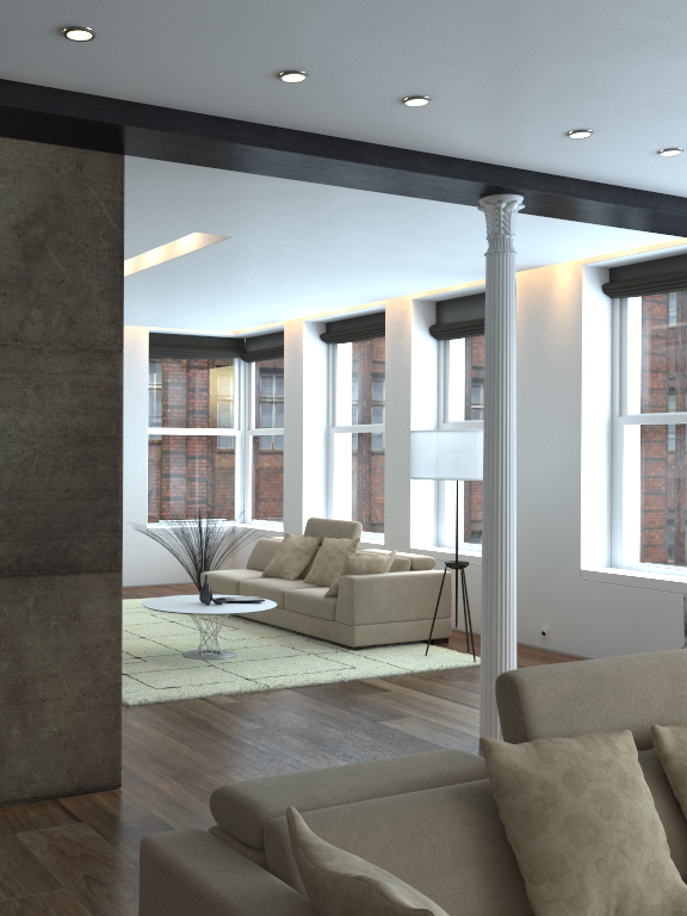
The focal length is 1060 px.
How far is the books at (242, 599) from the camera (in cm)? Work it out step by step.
Endpoints: (218, 599), (262, 601)
Physical span ~ 33.6 cm
Span in pixels = sqrt((262 - 218)**2 + (601 - 599)**2) = 44 px
Distance = focal length * physical span / span in pixels = 1060 * 33.6 / 44 = 809.5 cm
